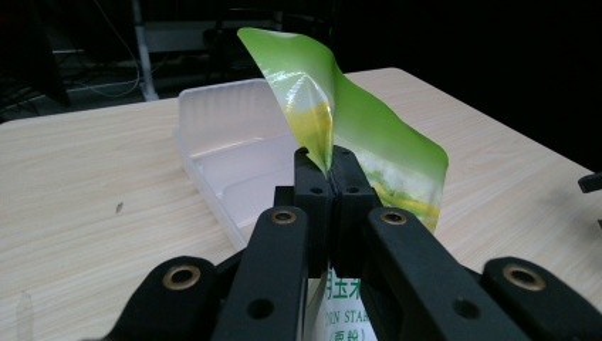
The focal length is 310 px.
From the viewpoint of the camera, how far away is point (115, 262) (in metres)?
0.277

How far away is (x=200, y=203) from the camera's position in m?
0.345

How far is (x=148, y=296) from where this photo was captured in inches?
2.13

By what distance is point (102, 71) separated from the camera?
5.943 ft

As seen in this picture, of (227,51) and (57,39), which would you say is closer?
(227,51)

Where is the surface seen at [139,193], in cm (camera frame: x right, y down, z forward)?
(-17.9, 2.7, 34.3)

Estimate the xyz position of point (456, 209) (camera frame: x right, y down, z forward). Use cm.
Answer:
(20.6, 5.2, 40.2)

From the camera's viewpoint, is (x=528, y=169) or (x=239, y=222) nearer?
(x=239, y=222)

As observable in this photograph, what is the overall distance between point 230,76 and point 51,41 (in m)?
1.240

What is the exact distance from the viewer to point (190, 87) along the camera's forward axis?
5.978 ft

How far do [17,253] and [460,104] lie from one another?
77.0 centimetres

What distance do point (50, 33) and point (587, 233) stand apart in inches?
90.69

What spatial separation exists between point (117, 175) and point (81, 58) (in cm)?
190.3

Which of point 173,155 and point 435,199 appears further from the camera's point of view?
point 173,155

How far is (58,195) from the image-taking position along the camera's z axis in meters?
0.325

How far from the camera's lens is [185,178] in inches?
14.68

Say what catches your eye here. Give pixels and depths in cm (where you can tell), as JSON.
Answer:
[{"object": "tray", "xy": [234, 141], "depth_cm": 42.1}, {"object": "film", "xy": [355, 128]}]

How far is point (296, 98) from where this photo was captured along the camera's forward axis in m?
0.106
